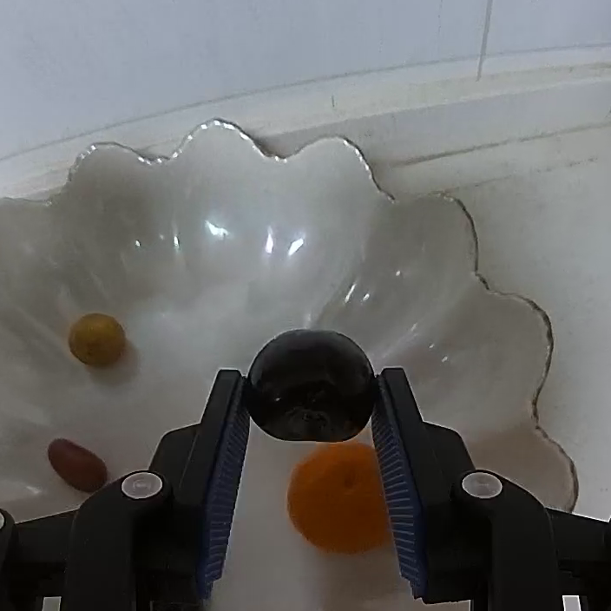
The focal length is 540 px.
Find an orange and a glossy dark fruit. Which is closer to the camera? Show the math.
Orange: pixel (338, 510), depth ≈ 17.7 cm
Glossy dark fruit: pixel (313, 389), depth ≈ 11.1 cm
Depths: 11.1 < 17.7
Answer: glossy dark fruit
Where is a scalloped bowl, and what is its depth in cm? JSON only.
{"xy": [213, 248], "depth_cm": 26.7}
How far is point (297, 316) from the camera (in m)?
0.26
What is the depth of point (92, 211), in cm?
25.5
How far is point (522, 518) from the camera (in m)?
0.07
